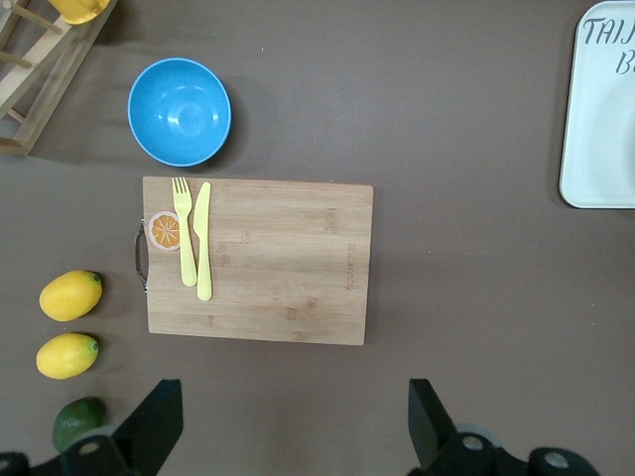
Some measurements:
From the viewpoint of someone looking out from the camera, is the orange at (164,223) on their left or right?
left
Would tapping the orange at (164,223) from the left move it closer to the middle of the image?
yes
